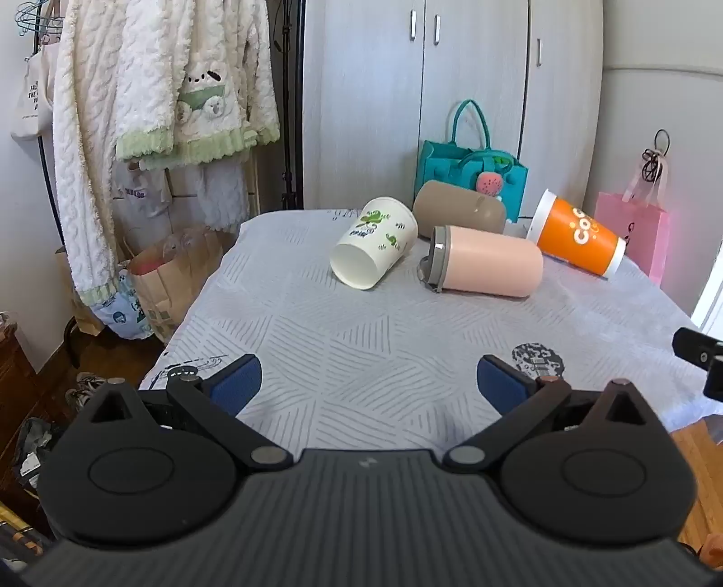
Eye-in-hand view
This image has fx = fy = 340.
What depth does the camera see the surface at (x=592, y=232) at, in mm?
366 mm
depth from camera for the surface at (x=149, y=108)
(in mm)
437 mm
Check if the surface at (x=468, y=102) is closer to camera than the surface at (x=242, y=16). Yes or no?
no
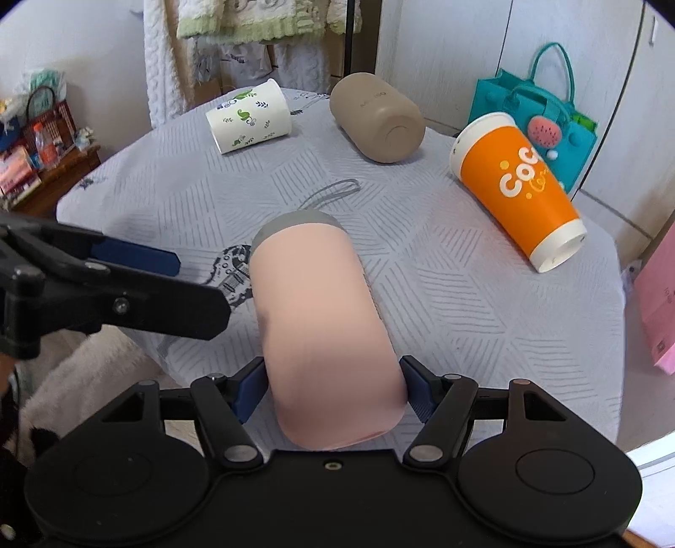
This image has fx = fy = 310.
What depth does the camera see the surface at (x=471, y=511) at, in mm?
39 mm
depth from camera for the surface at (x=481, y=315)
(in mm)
203 mm
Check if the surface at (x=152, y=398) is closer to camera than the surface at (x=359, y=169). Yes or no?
yes
